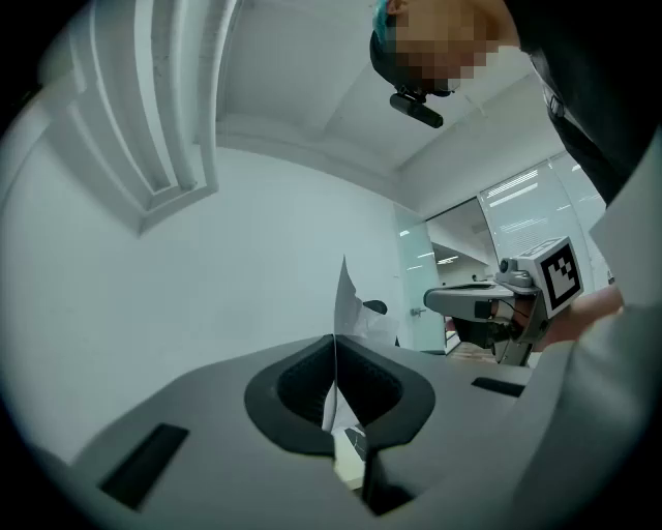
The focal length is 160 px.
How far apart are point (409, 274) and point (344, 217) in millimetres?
1111

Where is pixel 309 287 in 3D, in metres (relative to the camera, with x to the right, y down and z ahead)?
(-0.187, 0.181, 1.246)

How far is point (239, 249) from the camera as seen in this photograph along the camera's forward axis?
3.424 ft

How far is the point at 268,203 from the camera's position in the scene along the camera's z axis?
1.236 m

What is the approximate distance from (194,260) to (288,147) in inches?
62.34

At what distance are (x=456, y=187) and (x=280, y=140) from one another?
2.486 metres

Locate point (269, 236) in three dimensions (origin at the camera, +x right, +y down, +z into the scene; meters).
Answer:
(-0.503, -0.225, 1.179)

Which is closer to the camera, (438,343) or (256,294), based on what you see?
(256,294)

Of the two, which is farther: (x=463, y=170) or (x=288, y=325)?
(x=463, y=170)

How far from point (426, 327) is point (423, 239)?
4.551 ft

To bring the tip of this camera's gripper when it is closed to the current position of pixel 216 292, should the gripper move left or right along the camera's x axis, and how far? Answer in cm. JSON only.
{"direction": "left", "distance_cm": 78.7}

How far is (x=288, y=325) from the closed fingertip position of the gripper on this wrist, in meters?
1.105

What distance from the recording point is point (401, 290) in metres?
1.788

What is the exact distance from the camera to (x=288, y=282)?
3.835 ft

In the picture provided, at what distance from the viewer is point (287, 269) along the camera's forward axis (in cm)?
119.0

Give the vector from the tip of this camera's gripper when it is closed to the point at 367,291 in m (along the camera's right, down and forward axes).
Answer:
(0.340, 0.212, 1.421)

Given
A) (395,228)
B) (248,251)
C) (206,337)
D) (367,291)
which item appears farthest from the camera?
(395,228)

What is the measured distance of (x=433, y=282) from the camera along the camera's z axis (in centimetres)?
220.8

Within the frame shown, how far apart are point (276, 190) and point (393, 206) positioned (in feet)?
5.511

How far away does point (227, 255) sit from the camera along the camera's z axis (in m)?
0.991

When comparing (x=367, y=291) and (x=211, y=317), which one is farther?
(x=367, y=291)

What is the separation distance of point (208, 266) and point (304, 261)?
0.724 m

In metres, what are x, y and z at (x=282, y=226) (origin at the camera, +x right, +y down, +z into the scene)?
(-0.419, -0.325, 1.256)

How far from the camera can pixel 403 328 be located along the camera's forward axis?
1643 mm

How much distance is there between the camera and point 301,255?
1.281 meters

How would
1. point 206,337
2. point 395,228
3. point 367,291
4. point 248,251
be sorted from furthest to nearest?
point 395,228 > point 367,291 > point 248,251 > point 206,337

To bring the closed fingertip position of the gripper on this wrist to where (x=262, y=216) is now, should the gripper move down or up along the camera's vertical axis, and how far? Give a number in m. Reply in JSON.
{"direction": "up", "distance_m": 0.446}
